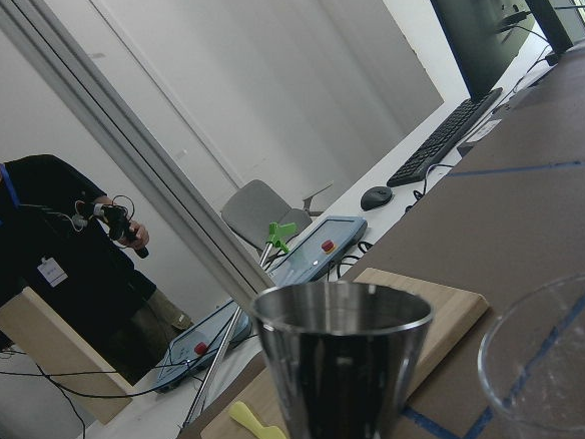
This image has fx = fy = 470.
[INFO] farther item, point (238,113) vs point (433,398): Point (238,113)
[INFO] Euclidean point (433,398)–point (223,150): 2.30 m
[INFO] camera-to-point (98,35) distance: 2.37 m
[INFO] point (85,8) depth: 2.34 m
